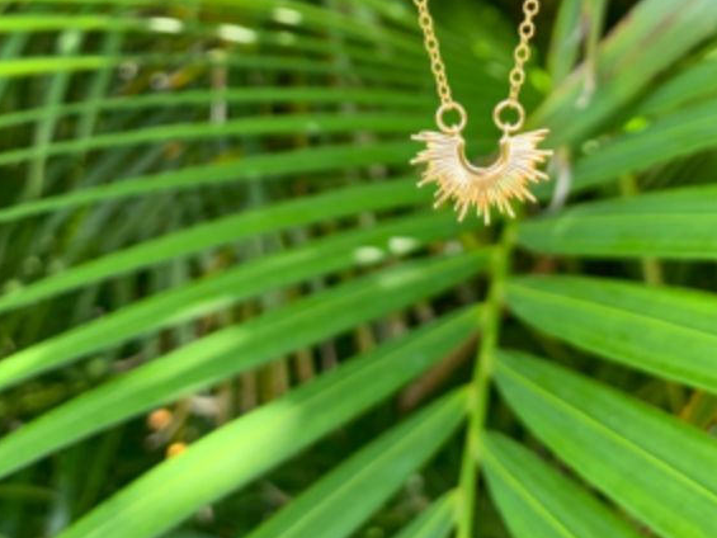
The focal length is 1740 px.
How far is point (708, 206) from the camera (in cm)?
19.0
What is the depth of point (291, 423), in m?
0.19
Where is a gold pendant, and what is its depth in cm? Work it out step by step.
Position in the image: (481, 178)
Edge pixels: (411, 161), (547, 175)
Size in pixels = √((547 - 411)² + (175 - 161)²) = 137 px
Physical size ≈ 1.6 cm
Distance = focal length · physical size / size in pixels = 1740 · 1.6 / 137 = 20.3 cm
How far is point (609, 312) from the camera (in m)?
0.19
